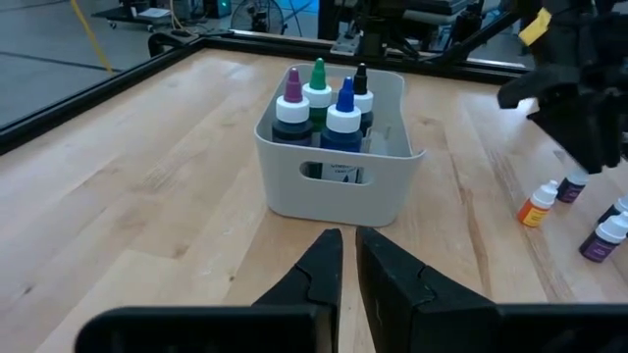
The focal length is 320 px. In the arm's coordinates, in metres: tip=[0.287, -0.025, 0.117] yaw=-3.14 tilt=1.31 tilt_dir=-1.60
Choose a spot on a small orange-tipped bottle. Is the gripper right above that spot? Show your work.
Small orange-tipped bottle: pixel (537, 206)
Spot straight below the gripper: below the image
Error right in the image ≈ 0.203 m
Error up in the image ≈ 0.148 m
Image right, in the arm's axes = (cos(yaw), sin(yaw)) = (cos(-3.14), sin(-3.14)) = (-1.000, -0.002)
Image up, in the arm's axes = (-sin(yaw), cos(yaw)) = (0.002, -1.000)
Move = error right · image right + error up · image up = 0.203 · (-1.000, -0.002) + 0.148 · (0.002, -1.000) = (-0.203, -0.148) m
Target = tip + move = (0.287, -0.025) + (-0.203, -0.148) = (0.084, -0.173) m
Distance to move = √((-0.203)² + (-0.148)²) = 0.251 m
Lined up (within 0.02 m)? 0.251 ≥ 0.02, so no
